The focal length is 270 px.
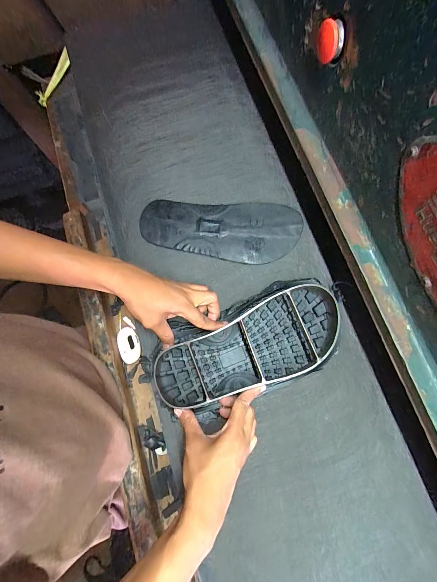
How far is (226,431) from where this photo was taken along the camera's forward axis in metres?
0.34

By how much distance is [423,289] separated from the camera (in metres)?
0.29

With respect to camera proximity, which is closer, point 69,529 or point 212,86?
point 69,529

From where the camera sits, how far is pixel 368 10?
256mm

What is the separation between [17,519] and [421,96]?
509 millimetres

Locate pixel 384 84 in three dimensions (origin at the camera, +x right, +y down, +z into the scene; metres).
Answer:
(0.160, -0.200, 0.259)

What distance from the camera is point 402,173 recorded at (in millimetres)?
269

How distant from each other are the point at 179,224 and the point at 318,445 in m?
0.40

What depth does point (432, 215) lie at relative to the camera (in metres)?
0.25

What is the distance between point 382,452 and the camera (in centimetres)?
37.8

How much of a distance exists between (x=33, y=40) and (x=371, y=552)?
1.32 meters

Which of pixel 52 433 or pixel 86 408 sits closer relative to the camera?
pixel 52 433

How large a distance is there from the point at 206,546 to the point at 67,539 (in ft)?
0.53

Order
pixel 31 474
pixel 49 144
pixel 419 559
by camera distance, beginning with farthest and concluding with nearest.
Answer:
pixel 49 144 → pixel 419 559 → pixel 31 474

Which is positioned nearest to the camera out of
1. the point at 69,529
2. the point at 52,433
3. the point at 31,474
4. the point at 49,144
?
the point at 31,474

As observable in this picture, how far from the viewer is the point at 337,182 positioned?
0.37m

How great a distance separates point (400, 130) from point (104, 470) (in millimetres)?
528

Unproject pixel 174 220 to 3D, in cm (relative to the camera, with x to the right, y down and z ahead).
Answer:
(-7.5, -12.0, 46.0)

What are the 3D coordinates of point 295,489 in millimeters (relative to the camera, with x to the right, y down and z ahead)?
(108, 278, 376)

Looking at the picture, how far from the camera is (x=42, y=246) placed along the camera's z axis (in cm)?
34.1

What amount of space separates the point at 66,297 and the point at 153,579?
0.47 meters

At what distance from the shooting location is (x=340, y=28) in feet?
0.94

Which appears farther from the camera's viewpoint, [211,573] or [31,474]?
[211,573]
